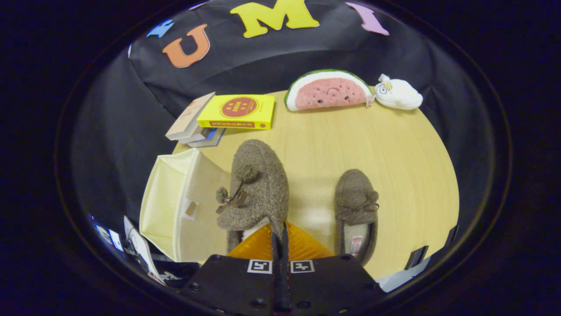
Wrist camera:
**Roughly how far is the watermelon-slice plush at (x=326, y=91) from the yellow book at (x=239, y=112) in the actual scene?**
29.7 centimeters

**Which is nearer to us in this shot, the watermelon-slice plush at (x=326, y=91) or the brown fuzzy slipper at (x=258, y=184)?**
the brown fuzzy slipper

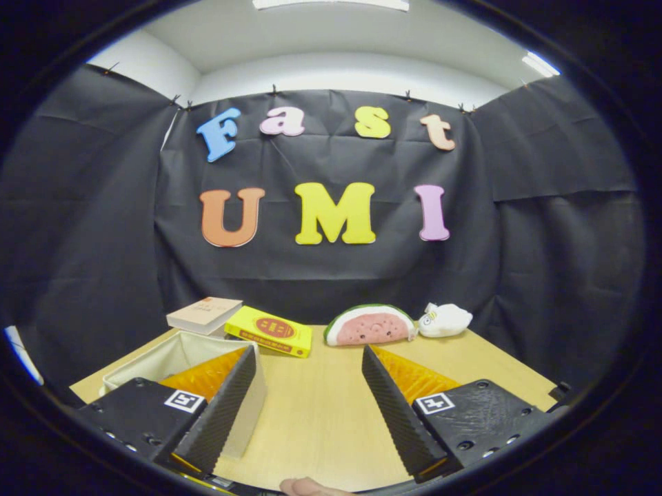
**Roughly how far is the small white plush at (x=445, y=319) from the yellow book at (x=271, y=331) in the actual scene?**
56.2 centimeters

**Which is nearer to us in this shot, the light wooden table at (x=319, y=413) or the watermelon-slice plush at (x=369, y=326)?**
the light wooden table

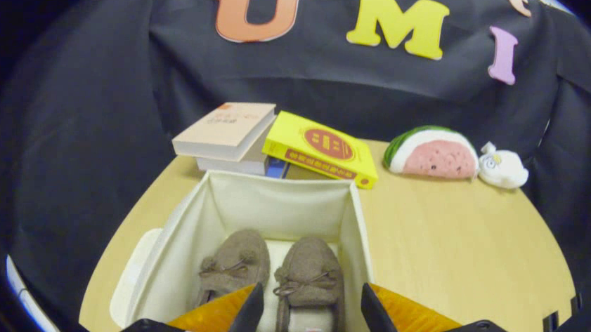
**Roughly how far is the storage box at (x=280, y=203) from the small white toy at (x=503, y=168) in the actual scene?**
68.8 centimeters

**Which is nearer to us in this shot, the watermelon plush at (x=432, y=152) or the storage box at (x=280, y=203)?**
the storage box

